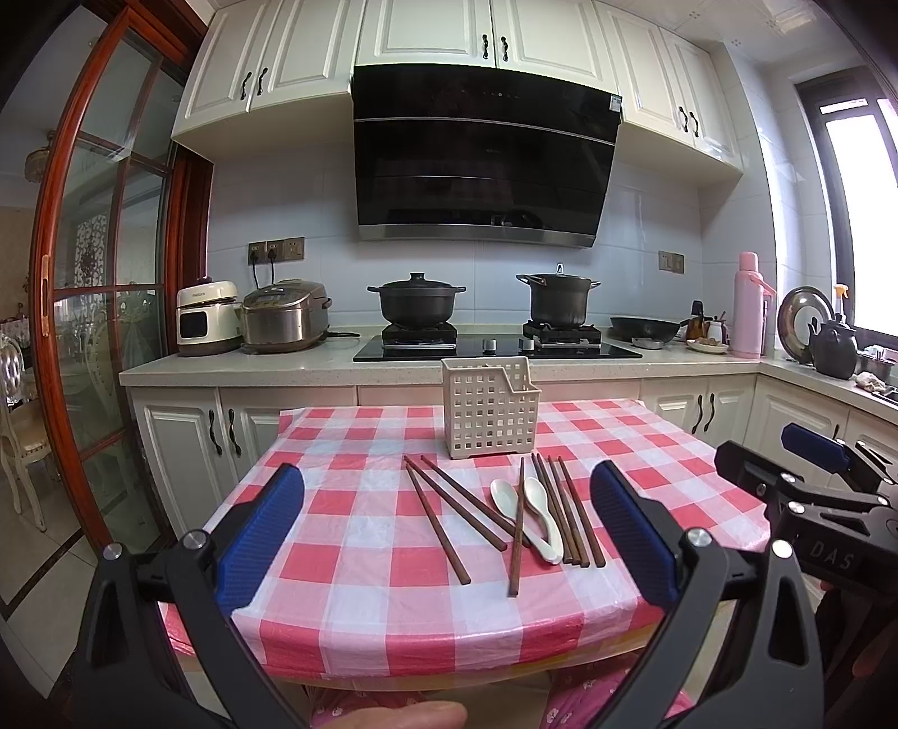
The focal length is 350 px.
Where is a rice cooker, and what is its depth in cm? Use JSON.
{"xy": [207, 317], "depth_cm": 90.9}
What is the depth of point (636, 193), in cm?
129.2
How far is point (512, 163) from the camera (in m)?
1.018
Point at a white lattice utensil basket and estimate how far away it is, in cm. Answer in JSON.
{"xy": [491, 398], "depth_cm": 52.2}
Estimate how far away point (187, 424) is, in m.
0.766
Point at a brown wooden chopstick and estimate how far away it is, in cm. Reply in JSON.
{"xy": [466, 515], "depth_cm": 38.6}
